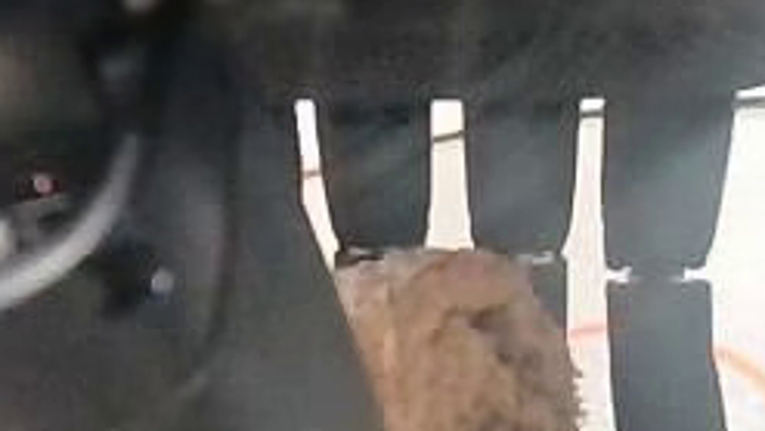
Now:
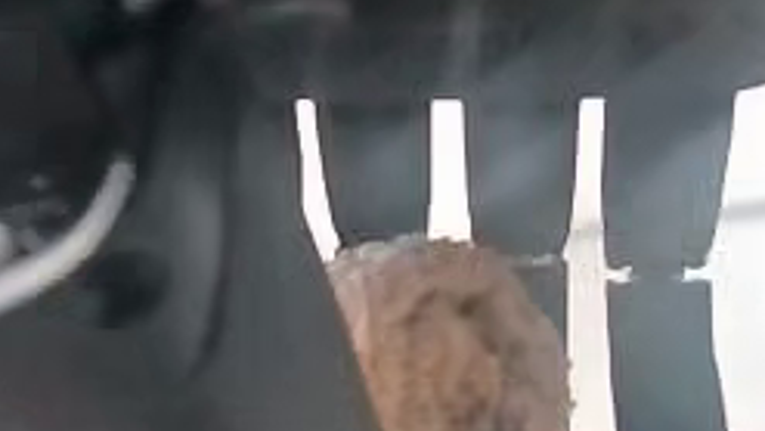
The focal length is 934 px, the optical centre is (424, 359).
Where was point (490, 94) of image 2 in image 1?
on the gripper
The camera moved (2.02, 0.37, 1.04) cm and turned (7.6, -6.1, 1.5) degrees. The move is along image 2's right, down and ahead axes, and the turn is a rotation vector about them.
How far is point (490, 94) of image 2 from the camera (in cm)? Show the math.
Same point in image 1: it moves with the camera, so can't triangulate
Depth ≈ 7.7 cm
